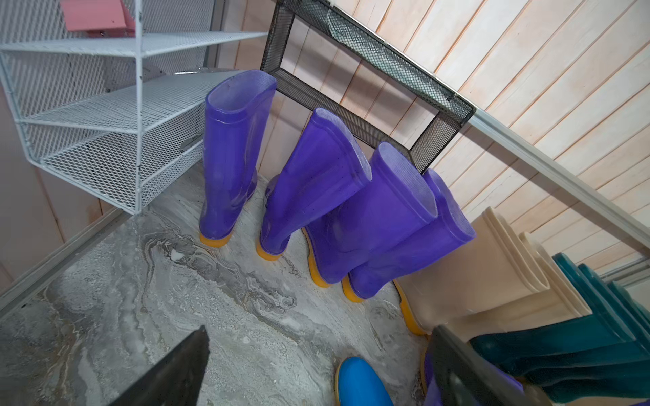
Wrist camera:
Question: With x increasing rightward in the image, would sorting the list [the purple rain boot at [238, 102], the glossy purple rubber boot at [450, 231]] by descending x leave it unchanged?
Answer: No.

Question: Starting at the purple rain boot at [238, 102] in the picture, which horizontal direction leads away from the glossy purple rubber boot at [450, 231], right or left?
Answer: Left.

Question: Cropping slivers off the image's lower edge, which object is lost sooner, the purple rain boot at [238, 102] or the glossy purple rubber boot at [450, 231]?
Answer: The glossy purple rubber boot.

